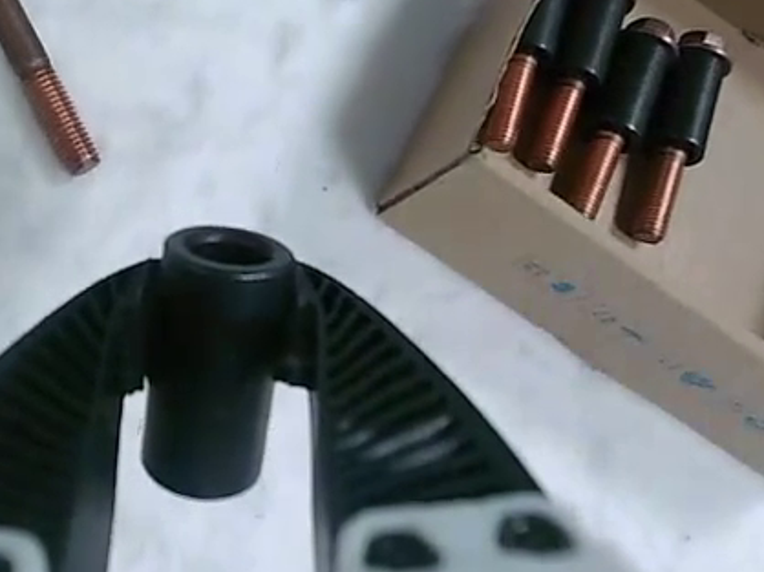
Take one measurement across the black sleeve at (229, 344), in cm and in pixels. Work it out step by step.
Actual span ≈ 4.2 cm
Edges: (222, 498), (235, 228)
Span in the image = √((235 - 222)² + (498 - 228)²) = 270 px
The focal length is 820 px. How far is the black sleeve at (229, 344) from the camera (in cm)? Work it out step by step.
Depth = focal length × actual span / span in the image = 820 × 4.2 / 270 = 12.8 cm
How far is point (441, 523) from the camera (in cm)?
7.9
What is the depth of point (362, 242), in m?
0.23
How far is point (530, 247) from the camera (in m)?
0.20
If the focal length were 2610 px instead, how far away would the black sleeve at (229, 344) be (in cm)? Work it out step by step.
Depth = focal length × actual span / span in the image = 2610 × 4.2 / 270 = 40.6 cm
